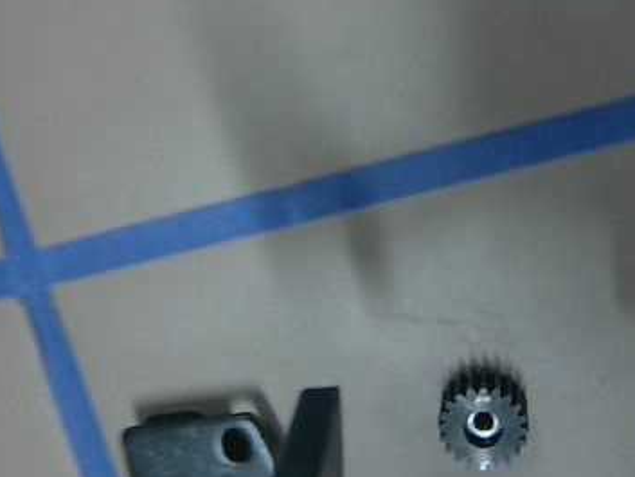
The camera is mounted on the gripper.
Estimate how much forward motion is left before the fingertips draw level with the small toothed bearing gear. Answer: 1.5 inches.
